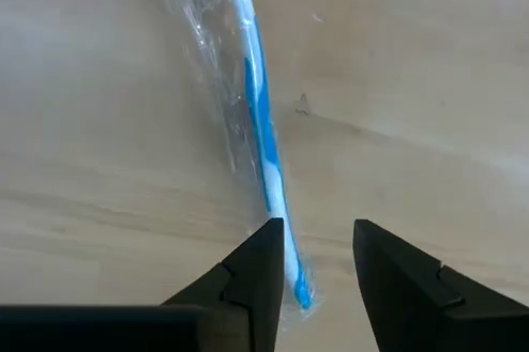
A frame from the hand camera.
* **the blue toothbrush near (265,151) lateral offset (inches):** left 0.7
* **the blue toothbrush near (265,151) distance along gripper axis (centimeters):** 3.5
